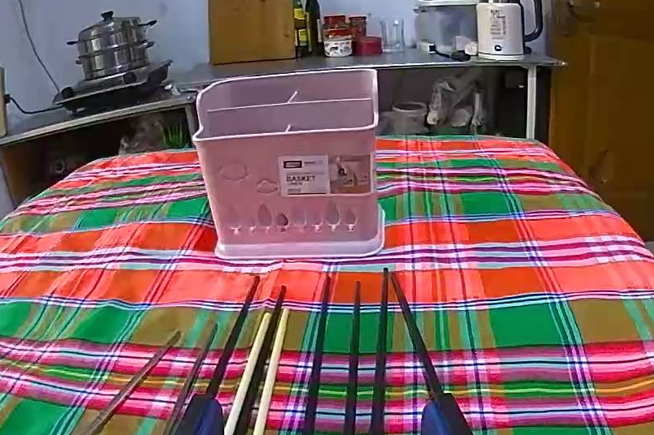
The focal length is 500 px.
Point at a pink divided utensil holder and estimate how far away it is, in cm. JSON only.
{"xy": [288, 145], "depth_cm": 37.3}
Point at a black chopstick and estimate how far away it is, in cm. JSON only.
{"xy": [319, 343], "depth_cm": 31.8}
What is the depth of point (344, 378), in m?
0.292
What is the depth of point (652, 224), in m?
1.721
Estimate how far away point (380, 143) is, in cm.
69.3
